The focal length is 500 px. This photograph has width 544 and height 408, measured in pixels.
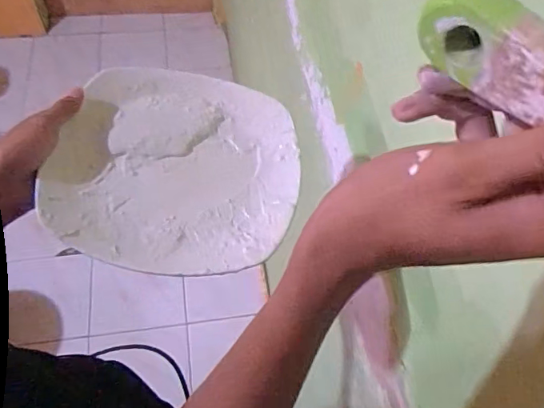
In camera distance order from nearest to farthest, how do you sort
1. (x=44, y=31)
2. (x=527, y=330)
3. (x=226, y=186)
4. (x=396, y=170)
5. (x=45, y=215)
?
(x=396, y=170) → (x=527, y=330) → (x=45, y=215) → (x=226, y=186) → (x=44, y=31)

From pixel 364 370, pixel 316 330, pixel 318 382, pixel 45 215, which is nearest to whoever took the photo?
pixel 316 330

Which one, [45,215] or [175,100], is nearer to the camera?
[45,215]

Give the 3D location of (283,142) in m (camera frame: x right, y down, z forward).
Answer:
(0.012, -0.063, 0.511)

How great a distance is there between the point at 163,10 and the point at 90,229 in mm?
2296

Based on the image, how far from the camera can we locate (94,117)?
0.491m

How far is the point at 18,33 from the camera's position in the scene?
232.3 centimetres

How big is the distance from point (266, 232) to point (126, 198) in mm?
133

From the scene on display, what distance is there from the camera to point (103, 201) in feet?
1.481

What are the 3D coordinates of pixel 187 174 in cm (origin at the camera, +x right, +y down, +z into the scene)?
(-8.3, -3.0, 49.0)

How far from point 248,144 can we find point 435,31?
0.348 meters

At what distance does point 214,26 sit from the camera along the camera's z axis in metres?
2.465

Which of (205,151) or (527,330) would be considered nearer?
(527,330)

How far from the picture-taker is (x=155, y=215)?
0.452 meters

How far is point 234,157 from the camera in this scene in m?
0.508

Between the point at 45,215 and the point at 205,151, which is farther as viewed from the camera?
the point at 205,151

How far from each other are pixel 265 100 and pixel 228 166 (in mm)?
88

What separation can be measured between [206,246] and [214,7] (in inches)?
86.88

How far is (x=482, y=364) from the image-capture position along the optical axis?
43.2cm

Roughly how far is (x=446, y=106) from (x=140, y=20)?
8.386ft

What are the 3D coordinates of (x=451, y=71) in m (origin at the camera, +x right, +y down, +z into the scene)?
(0.068, -0.050, 0.187)

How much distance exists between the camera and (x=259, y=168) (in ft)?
1.645

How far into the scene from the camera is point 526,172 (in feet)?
0.535
